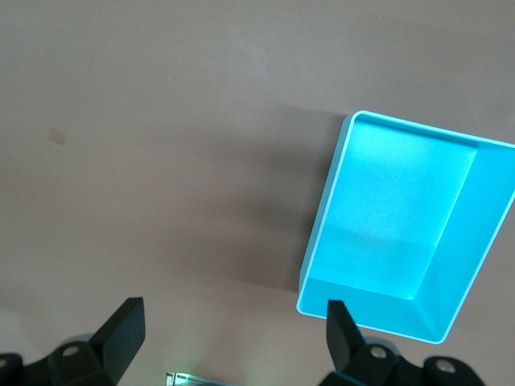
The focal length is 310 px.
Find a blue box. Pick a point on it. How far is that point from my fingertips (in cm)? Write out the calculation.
Where the fingertips would meet: at (238, 307), depth ≈ 16.4 cm
Blue box: at (417, 196), depth ≈ 52.8 cm
Ahead = object depth - fingertip depth = 52.8 - 16.4 = 36.4 cm
Right of the fingertips ≈ 27.9 cm
Down from the fingertips ≈ -5.6 cm
Total distance = sqrt(ahead^2 + right^2 + down^2) = sqrt(36.4^2 + 27.9^2 + (-5.6)^2) = 46.2 cm
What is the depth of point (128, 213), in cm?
57.7
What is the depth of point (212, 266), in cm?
59.5
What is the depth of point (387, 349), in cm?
10.6
